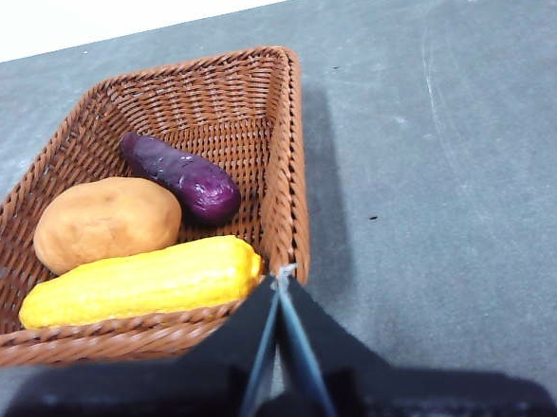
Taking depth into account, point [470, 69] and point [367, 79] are 10 cm apart.
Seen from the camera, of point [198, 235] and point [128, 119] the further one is point [128, 119].
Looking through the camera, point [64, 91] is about 57 cm away.
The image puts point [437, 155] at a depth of 32 cm.
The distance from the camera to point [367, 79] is 43 cm.
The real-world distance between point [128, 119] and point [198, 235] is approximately 17 cm.
